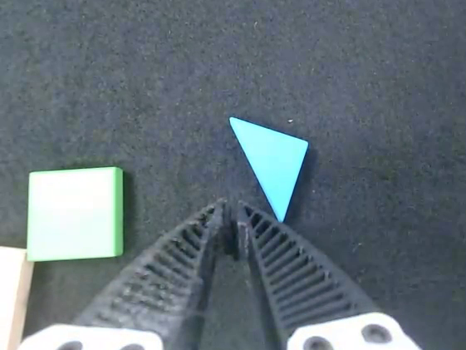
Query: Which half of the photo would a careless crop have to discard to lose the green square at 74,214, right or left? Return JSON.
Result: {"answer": "left"}
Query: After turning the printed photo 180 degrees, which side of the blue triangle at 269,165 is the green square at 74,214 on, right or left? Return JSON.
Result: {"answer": "right"}
